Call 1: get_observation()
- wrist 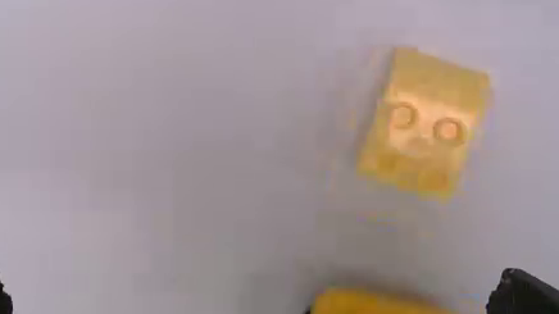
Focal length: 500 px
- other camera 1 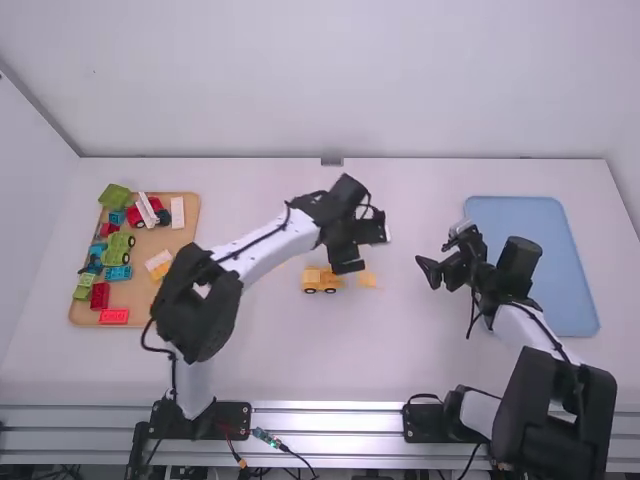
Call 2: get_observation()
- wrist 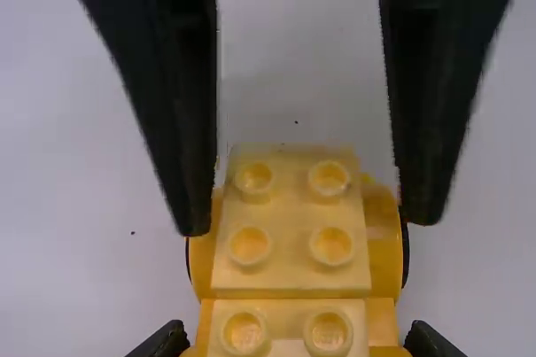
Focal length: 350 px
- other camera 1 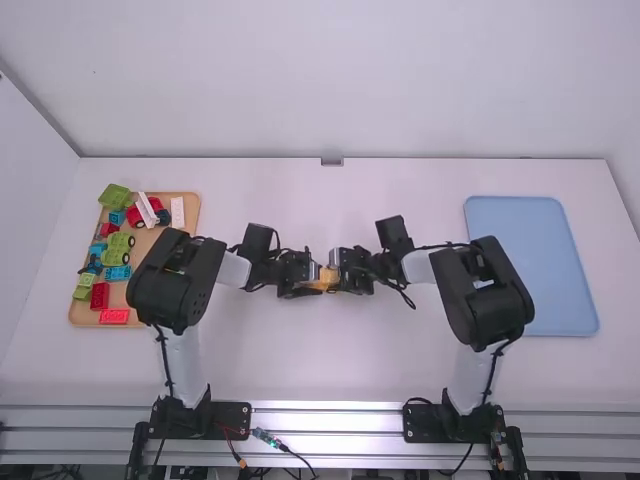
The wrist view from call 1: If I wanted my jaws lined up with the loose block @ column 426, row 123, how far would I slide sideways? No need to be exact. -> right 5 centimeters
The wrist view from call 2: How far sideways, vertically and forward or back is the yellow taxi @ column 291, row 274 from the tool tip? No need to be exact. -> left 0 centimeters, up 3 centimeters and back 1 centimeter
